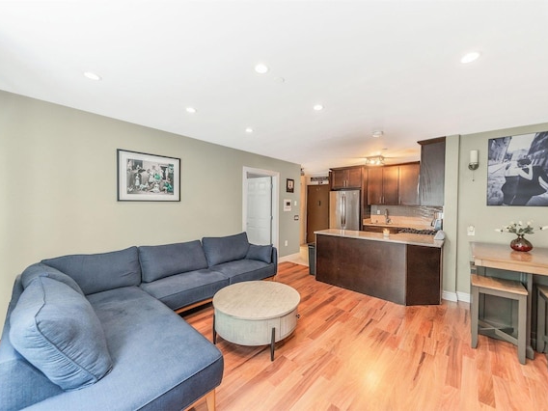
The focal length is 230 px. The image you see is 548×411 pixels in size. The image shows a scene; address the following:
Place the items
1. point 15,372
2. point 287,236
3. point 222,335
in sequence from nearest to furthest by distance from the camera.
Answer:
point 15,372 → point 222,335 → point 287,236

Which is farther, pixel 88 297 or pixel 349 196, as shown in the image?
pixel 349 196

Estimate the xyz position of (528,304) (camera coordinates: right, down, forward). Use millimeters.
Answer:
(2239, 866, 1919)

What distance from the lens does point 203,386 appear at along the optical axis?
1.34 metres

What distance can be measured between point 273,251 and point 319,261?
2.99 ft

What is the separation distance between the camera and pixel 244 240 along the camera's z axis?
12.7 ft

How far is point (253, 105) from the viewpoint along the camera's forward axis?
2.31 meters

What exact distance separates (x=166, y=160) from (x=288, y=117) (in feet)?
5.98

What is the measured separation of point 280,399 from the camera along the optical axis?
1576 millimetres

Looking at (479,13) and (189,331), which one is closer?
(479,13)

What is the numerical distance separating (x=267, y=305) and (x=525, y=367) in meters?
2.22

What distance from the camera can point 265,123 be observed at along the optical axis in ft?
9.27

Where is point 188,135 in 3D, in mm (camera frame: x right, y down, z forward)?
(-1251, -1040, 3417)

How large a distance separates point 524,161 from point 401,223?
2740 mm

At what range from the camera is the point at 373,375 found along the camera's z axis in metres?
1.77

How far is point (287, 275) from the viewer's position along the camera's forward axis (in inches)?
169

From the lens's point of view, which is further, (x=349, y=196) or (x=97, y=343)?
(x=349, y=196)

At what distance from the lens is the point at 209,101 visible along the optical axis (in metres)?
2.26

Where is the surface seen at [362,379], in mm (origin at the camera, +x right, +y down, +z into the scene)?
(688, 1343, 1736)

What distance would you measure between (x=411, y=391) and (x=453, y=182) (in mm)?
2734

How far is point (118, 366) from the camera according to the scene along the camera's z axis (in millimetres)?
1300

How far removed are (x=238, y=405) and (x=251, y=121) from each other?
2.65 metres

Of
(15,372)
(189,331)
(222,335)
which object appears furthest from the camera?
(222,335)
